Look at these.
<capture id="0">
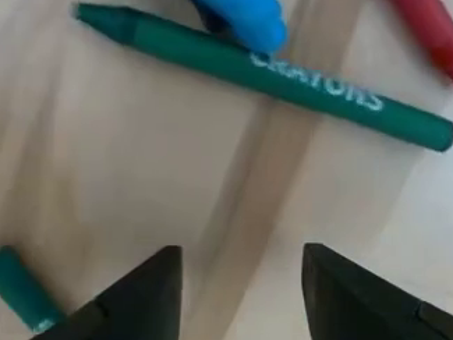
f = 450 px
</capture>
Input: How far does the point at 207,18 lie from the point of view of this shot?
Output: 3.7 inches
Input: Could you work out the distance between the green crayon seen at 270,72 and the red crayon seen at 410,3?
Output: 1.3 inches
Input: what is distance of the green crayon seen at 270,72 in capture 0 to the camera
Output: 3.8 inches
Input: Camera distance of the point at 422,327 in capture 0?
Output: 2.6 inches
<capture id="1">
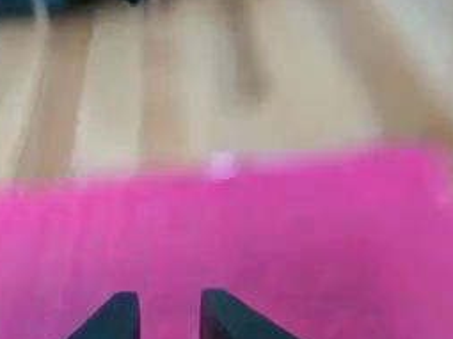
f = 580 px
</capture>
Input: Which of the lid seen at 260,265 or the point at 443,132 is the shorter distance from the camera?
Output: the lid seen at 260,265
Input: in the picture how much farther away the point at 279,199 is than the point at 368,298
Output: 2.2 inches
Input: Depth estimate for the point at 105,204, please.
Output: 12.3 inches
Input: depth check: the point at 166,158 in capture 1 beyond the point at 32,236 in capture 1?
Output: yes
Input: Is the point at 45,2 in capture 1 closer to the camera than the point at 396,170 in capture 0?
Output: no
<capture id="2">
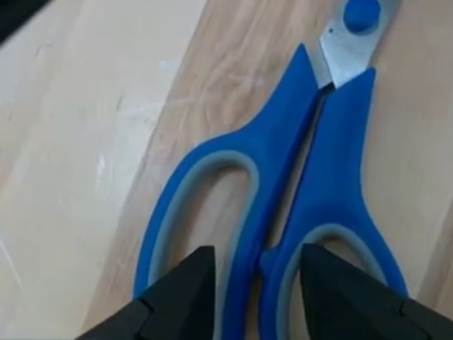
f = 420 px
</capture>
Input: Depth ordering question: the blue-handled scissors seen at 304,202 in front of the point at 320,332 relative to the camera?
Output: no
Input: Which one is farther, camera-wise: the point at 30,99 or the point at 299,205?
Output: the point at 30,99
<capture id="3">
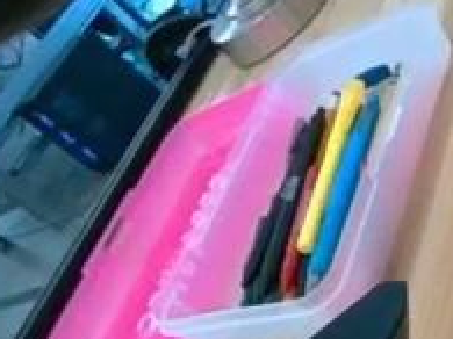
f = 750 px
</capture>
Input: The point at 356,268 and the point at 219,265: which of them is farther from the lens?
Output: the point at 219,265
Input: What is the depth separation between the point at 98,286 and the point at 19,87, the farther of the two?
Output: 127.7 inches
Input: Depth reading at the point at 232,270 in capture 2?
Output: 4.7 inches
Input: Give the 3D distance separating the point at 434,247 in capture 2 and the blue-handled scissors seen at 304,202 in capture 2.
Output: 1.5 inches
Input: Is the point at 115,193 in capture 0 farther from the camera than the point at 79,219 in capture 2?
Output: no
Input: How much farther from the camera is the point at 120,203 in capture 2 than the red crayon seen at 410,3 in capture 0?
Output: 1.3 inches
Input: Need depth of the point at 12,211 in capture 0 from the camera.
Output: 4.0 inches
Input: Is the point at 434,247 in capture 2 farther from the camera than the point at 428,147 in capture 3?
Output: no
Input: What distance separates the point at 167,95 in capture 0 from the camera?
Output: 4.0 inches
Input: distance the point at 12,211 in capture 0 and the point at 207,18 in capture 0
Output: 2.4 inches
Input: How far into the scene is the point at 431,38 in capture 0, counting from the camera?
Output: 4.1 inches
